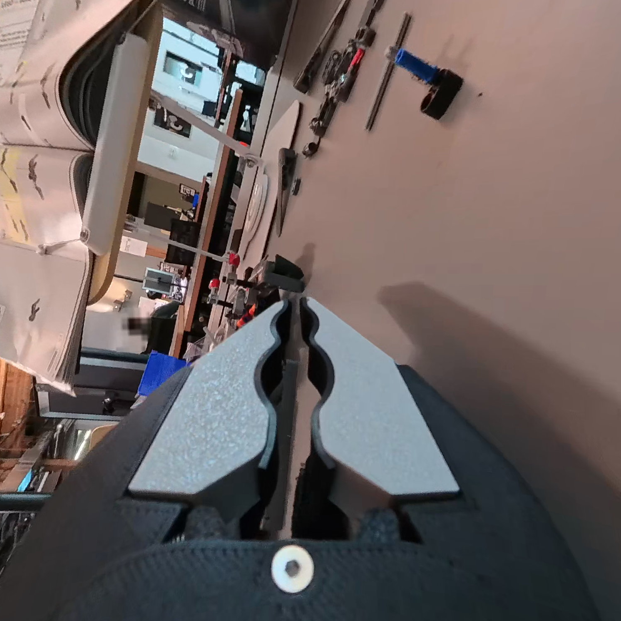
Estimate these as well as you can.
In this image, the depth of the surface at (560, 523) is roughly 72 millimeters.
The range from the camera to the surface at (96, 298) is 358 millimeters.
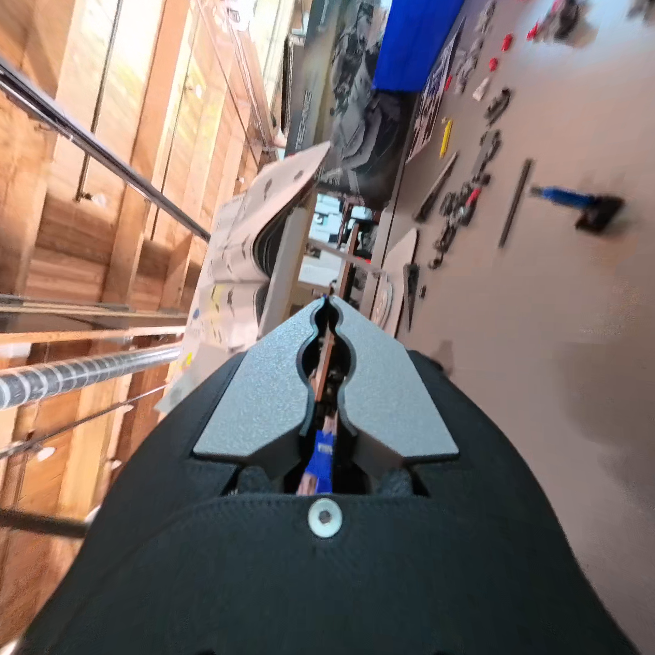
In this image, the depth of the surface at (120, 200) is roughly 3284 millimeters.
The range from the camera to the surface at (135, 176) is 2827 millimeters.
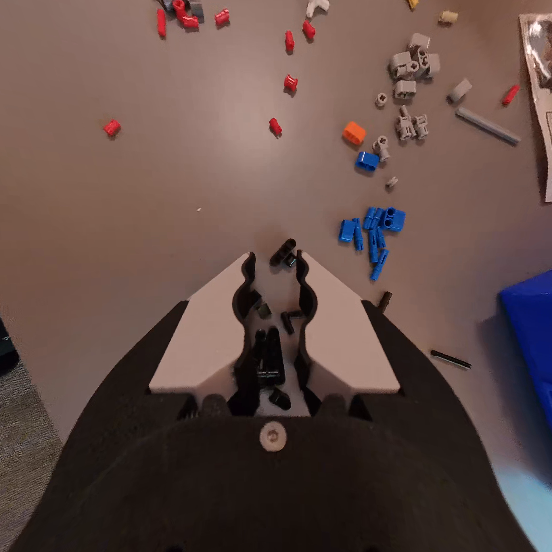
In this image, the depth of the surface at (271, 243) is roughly 168 millimeters.
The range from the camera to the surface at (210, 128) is 165 millimeters.
